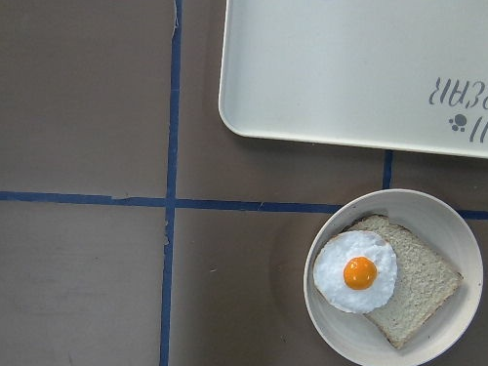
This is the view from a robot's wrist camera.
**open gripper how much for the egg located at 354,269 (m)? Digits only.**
0.091

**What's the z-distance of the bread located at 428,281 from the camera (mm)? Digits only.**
500

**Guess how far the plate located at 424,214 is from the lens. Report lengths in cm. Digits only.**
49.8

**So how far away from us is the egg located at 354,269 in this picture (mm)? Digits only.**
482

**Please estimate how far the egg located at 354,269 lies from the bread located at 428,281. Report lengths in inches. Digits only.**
3.6

